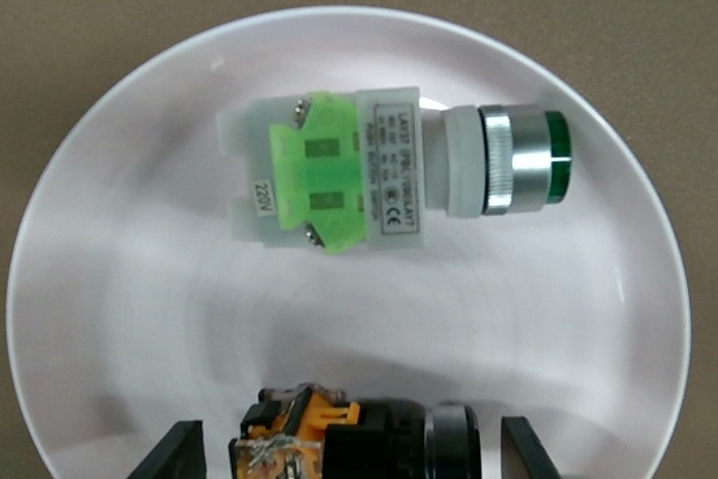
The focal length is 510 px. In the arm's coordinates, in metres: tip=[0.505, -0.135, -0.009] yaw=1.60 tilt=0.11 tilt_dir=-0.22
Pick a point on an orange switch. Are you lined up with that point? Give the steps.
Orange switch: pixel (355, 469)
Where the gripper would land: (352, 427)
Offset right in the picture ≈ 0.003 m
Offset up in the picture ≈ 0.008 m (measured in the arm's xy plane; from this camera angle, the point appears below the landing spot)
Picture right, in the arm's axes = (cos(yaw), sin(yaw)) = (cos(1.60), sin(1.60)) = (-0.029, 1.000)
Picture up, in the arm's axes = (-sin(yaw), cos(yaw)) = (-1.000, -0.029)
Move = offset right * picture right + offset up * picture up = 0.003 * (-0.029, 1.000) + 0.008 * (-1.000, -0.029) = (-0.008, 0.003) m
Goal = tip + move = (0.505, -0.135) + (-0.008, 0.003) = (0.497, -0.132) m
Distance to move = sqrt((-0.008)^2 + 0.003^2) = 0.009 m
Lined up (within 0.02 m)? 0.009 < 0.02, so yes
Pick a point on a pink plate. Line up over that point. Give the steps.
Pink plate: pixel (121, 322)
Where the gripper would land: (352, 427)
Offset right in the picture ≈ -0.069 m
Offset up in the picture ≈ 0.038 m
Picture right, in the arm's axes = (cos(yaw), sin(yaw)) = (cos(1.60), sin(1.60)) = (-0.029, 1.000)
Picture up, in the arm's axes = (-sin(yaw), cos(yaw)) = (-1.000, -0.029)
Move = offset right * picture right + offset up * picture up = -0.069 * (-0.029, 1.000) + 0.038 * (-1.000, -0.029) = (-0.036, -0.070) m
Goal = tip + move = (0.505, -0.135) + (-0.036, -0.070) = (0.469, -0.205) m
Distance to move = sqrt((-0.036)^2 + (-0.070)^2) = 0.079 m
Lined up before moving (within 0.02 m)? 0.079 >= 0.02, so no
